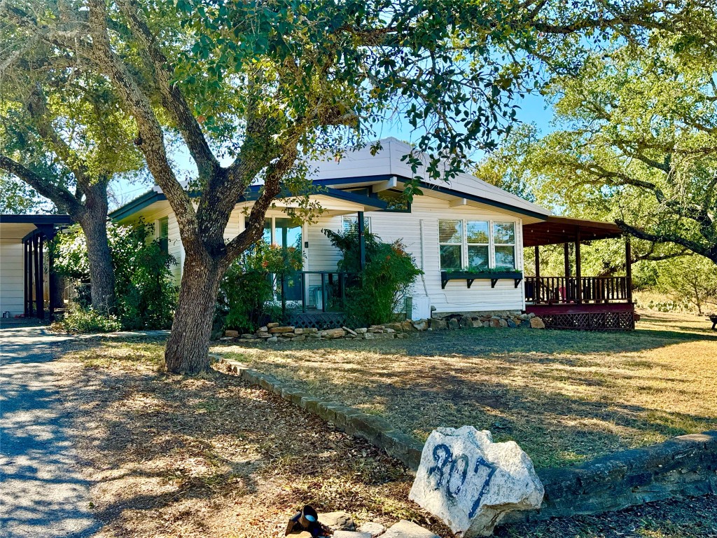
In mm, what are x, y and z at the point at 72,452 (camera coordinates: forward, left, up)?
(4551, 2255, -1449)

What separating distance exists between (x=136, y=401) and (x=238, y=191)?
279cm

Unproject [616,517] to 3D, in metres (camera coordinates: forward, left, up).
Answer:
(3.67, -1.64, -1.58)

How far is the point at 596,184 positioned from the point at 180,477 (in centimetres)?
1588

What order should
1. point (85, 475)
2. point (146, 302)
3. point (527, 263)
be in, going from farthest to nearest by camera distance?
point (527, 263)
point (146, 302)
point (85, 475)

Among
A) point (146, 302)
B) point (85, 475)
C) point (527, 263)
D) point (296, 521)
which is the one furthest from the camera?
point (527, 263)

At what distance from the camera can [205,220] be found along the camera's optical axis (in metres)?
7.28

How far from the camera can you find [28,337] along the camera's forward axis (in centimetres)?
1209

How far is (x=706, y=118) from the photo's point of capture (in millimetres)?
13375

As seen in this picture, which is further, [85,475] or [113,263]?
[113,263]

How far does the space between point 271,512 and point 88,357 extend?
6.60 metres

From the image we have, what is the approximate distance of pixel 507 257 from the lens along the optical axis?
16.6 meters

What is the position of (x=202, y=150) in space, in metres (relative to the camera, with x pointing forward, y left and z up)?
(7.41, 2.01, 1.52)

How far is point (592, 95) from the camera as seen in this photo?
1567 centimetres

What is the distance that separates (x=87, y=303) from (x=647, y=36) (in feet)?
42.9

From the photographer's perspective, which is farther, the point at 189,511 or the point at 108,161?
the point at 108,161

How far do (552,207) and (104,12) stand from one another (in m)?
18.1

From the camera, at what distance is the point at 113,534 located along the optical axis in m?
3.18

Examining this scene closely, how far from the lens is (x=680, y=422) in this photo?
5.25 metres

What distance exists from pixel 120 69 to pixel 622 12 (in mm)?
6311

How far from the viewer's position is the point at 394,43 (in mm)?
5996

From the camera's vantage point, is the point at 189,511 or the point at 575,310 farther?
the point at 575,310

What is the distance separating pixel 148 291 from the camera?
12727 mm
